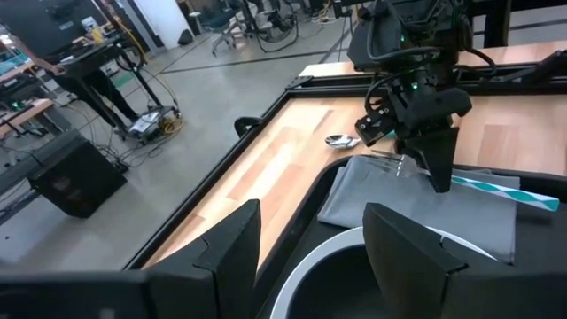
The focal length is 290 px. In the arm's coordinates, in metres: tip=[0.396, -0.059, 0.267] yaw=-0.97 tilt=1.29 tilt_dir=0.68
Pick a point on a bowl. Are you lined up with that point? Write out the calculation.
Bowl: at (355, 265)
Where the gripper would land if it went straight down: below the image
Offset right in the image ≈ 0.010 m
Offset up in the image ≈ 0.099 m
Image right, in the arm's axes = (cos(yaw), sin(yaw)) = (cos(-0.97), sin(-0.97)) = (0.565, -0.825)
Image up, in the arm's axes = (-sin(yaw), cos(yaw)) = (0.825, 0.565)
Move = offset right * image right + offset up * image up = 0.010 * (0.565, -0.825) + 0.099 * (0.825, 0.565) = (0.087, 0.048) m
New position = tip + move = (0.396, -0.059) + (0.087, 0.048) = (0.483, -0.011) m
Length of the move = sqrt(0.087^2 + 0.048^2) = 0.099 m
Lined up (within 0.02 m)? 0.099 >= 0.02, so no
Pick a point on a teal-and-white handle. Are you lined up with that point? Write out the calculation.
Teal-and-white handle: at (496, 191)
Where the gripper would land if it went straight down: below the image
Offset right in the image ≈ 0.194 m
Offset up in the image ≈ 0.179 m
Image right, in the arm's axes = (cos(yaw), sin(yaw)) = (cos(-0.97), sin(-0.97)) = (0.565, -0.825)
Image up, in the arm's axes = (-sin(yaw), cos(yaw)) = (0.825, 0.565)
Move = offset right * image right + offset up * image up = 0.194 * (0.565, -0.825) + 0.179 * (0.825, 0.565) = (0.257, -0.059) m
New position = tip + move = (0.396, -0.059) + (0.257, -0.059) = (0.653, -0.118) m
Length of the move = sqrt(0.257^2 + (-0.059)^2) = 0.264 m
Lined up (within 0.02 m)? 0.264 >= 0.02, so no
